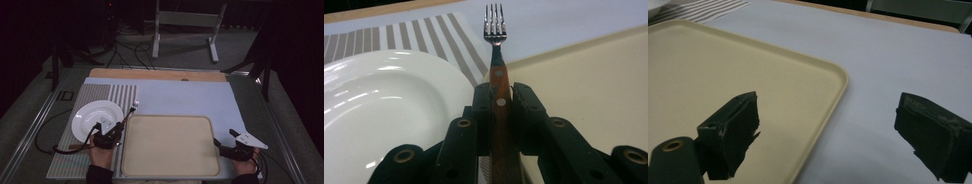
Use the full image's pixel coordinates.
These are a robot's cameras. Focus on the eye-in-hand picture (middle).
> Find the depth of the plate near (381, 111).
178 mm.
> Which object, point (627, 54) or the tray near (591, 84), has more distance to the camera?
Point (627, 54).
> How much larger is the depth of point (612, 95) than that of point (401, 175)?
150 mm.
